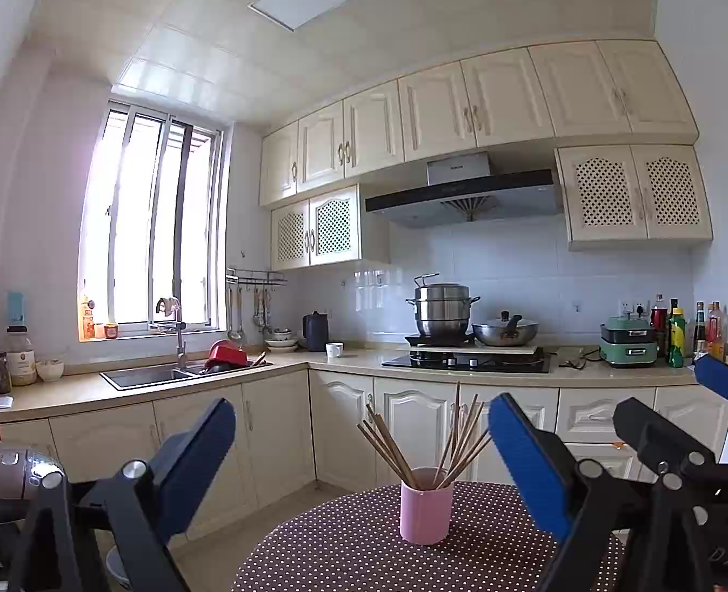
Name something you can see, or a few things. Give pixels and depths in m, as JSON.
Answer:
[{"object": "sink", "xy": [147, 377], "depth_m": 1.206}, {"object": "white mug", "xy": [334, 350], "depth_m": 1.822}, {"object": "black kettle", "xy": [315, 332], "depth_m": 2.084}, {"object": "steel steamer pot", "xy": [442, 308], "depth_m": 1.541}, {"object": "range hood", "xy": [466, 195], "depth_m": 1.340}, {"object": "hob", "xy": [466, 361], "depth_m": 1.395}]

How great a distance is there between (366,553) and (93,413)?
99.5 cm

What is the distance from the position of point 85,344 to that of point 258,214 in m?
1.416

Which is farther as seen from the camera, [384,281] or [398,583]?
[384,281]

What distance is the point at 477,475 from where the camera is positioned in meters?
1.204

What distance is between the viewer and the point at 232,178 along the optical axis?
1.999 meters

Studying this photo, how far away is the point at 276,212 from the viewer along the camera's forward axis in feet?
7.420

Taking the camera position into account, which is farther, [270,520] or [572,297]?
[572,297]

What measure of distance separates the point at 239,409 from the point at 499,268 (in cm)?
149.6

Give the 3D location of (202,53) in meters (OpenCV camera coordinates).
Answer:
(-0.817, -1.252, 1.222)

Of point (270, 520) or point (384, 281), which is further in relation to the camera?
point (384, 281)

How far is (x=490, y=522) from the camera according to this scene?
1.443 feet

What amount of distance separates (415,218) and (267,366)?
1093mm

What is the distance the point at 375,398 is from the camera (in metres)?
1.485

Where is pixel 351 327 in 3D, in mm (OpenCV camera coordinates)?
(-89, 214, 2296)

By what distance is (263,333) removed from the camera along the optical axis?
7.116 feet

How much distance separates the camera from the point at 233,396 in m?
1.302

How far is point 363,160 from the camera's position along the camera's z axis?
1.706 m
